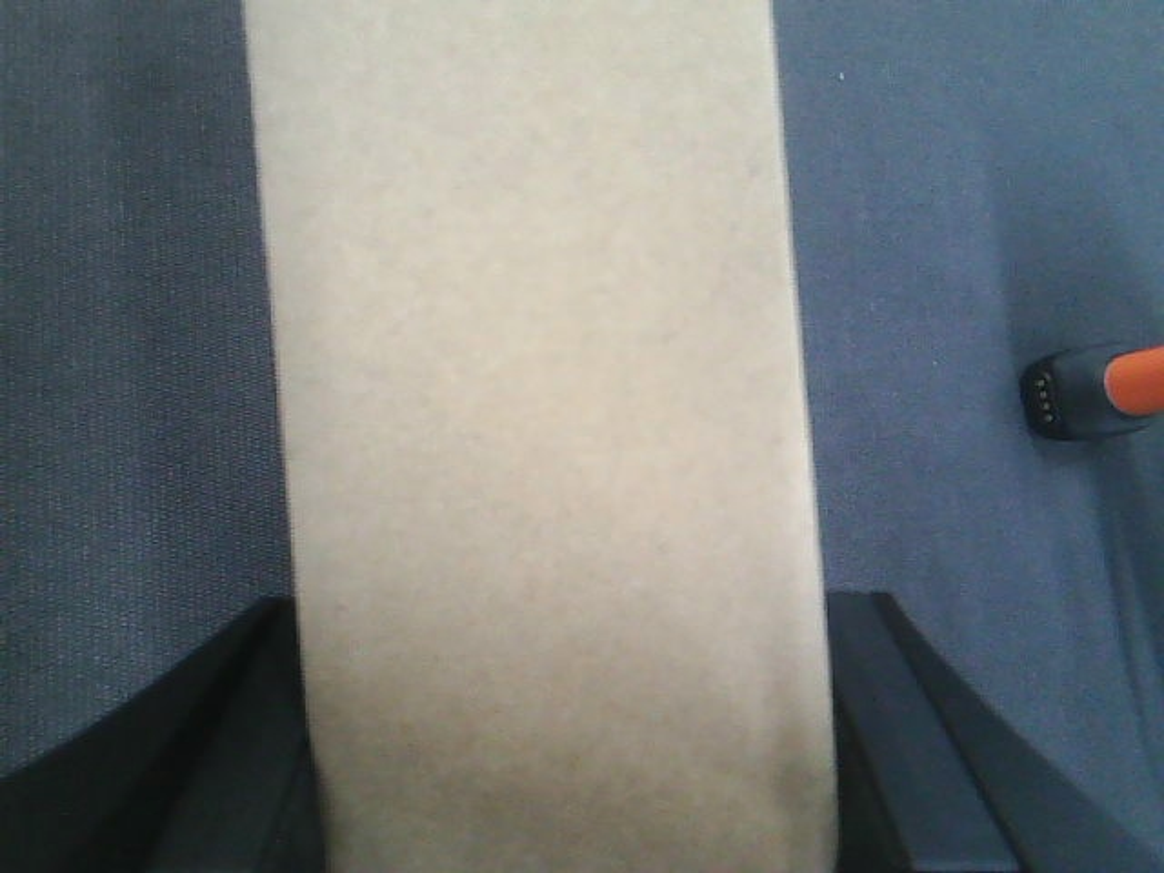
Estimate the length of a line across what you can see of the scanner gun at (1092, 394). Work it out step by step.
Actual size ≈ 4.6 cm
Endpoints: (1092, 348), (1092, 439)
Apparent size = 439 − 348 = 91 px
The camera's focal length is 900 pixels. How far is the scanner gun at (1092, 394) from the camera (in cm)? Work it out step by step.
Distance from the camera = focal length × actual size ÷ apparent size = 900 × 4.6 ÷ 91 = 45.5 cm
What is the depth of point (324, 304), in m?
0.081
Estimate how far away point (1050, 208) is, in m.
0.498
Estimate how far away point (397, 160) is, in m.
0.081
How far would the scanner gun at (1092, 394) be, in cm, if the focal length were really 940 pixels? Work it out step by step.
Distance from the camera = focal length × actual size ÷ apparent size = 940 × 4.6 ÷ 91 = 47.5 cm
